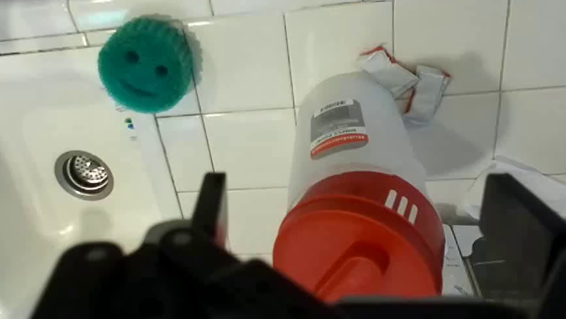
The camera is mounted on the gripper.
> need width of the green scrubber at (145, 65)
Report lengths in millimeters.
Approximately 107 millimeters
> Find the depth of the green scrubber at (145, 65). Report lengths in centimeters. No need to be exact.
Approximately 50 centimeters
